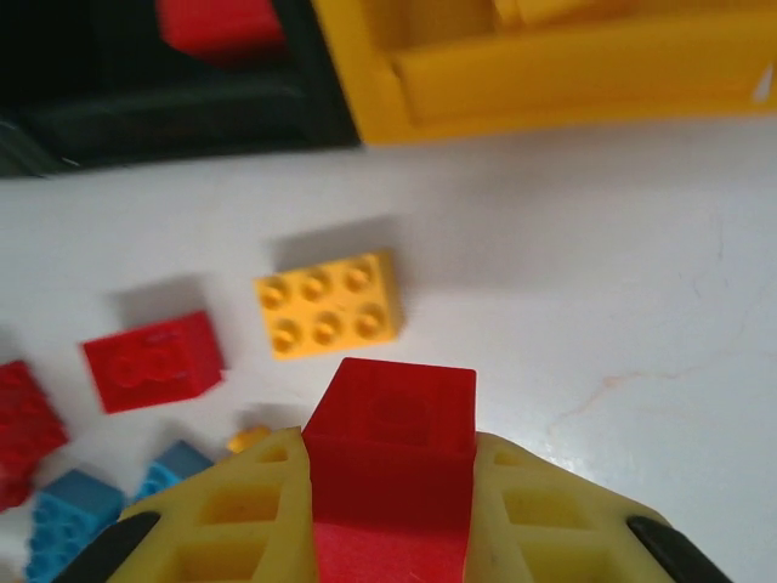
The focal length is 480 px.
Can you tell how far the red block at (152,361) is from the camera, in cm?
approximately 18.6 cm
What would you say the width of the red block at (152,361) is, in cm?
approximately 3.2 cm
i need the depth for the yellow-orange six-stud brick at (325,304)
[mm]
approximately 168 mm
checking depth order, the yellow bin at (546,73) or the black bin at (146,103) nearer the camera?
the yellow bin
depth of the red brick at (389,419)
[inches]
approximately 3.4 in
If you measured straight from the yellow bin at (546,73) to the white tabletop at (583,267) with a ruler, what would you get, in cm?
approximately 7.1 cm
